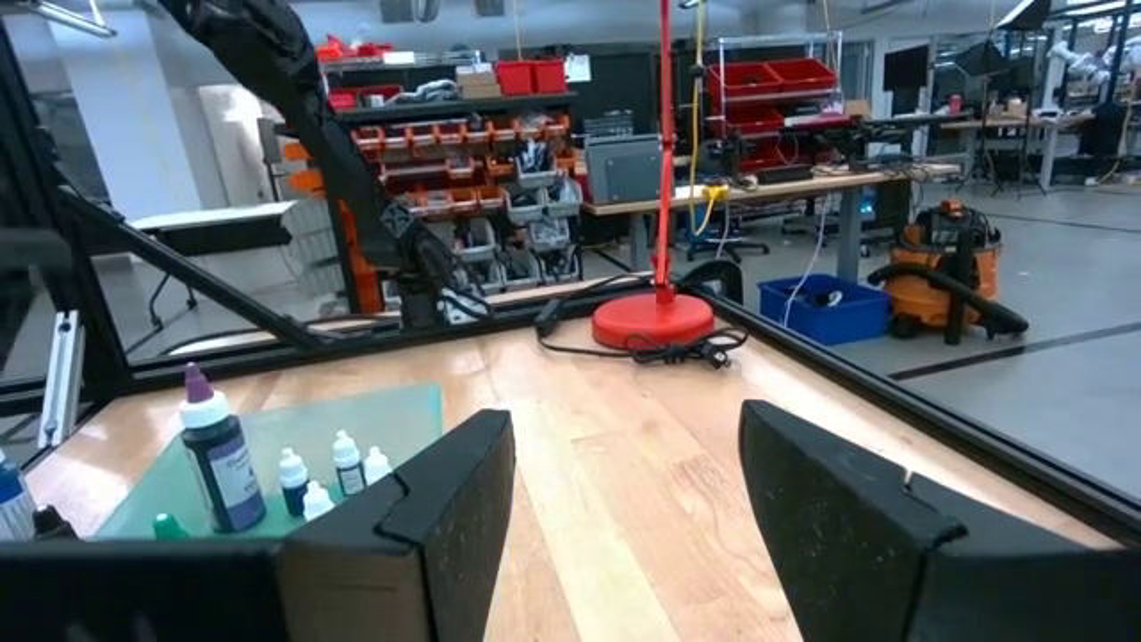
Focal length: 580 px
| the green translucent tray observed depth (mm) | 476 |
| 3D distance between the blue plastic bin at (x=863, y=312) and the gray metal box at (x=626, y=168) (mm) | 1285 |
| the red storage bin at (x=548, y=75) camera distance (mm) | 2222 |
